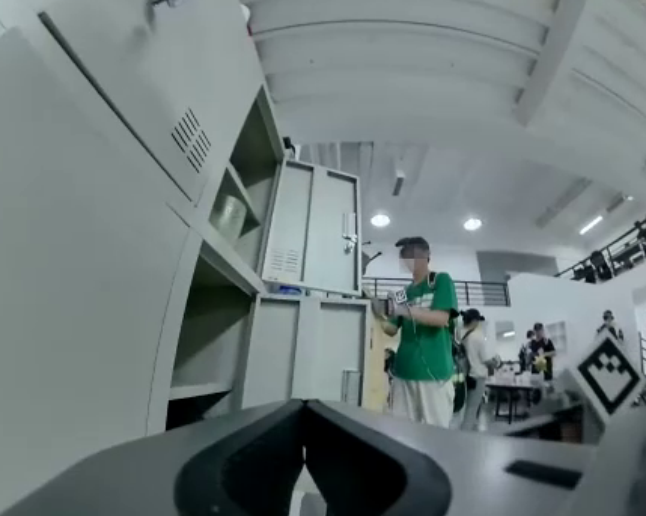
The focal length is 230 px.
Compute the norm of the vector from the surface at 113,115 to the surface at 386,89. In feet, please. Answer: Best guess: 5.7 feet.
How far back from the lens is the surface at 113,115 in feet? Answer: Roughly 0.4 feet.
distance from camera to the surface at 345,124 in feet? Answer: Roughly 4.9 feet.
Measure how far the surface at 481,253 and the surface at 344,229 are from each other. In feet, please. Answer: approx 23.8 feet
What's the camera depth reading for the surface at 344,229 in feet? Answer: I'd estimate 2.2 feet.
Range to the surface at 386,89 in feet? Answer: 4.6 feet, roughly.
